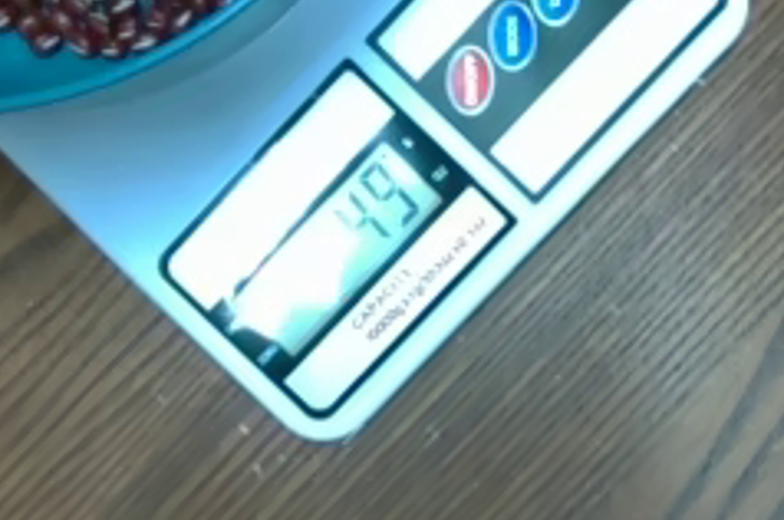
Going from the display at (380, 205) to the white scale at (321, 182), what are the camera-frame left/right, up/down and forward/back distances? Answer: 14mm left, then 5mm up, then 0mm back
Is the display more than 10mm in width? (Y/N) Answer: Y
